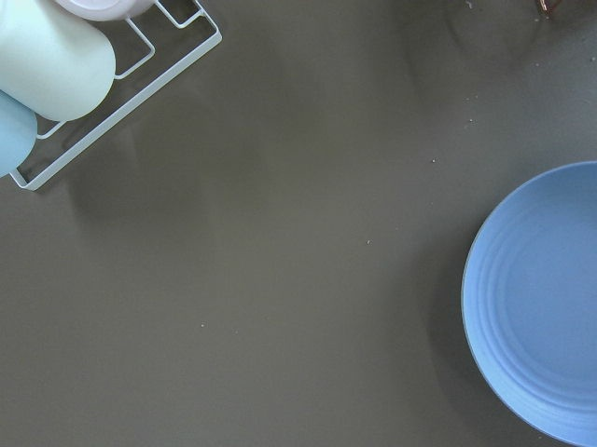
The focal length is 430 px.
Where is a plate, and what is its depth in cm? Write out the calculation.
Position in the image: (529, 281)
Endpoints: (529, 181), (529, 423)
Size in the image = 423 - 181 = 242 px
Real size ~ 19.3 cm
Distance from the camera = focal length * real size / size in the image = 430 * 19.3 / 242 = 34.3 cm
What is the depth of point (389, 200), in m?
0.382
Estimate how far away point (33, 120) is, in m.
0.313
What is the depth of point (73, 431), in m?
0.383
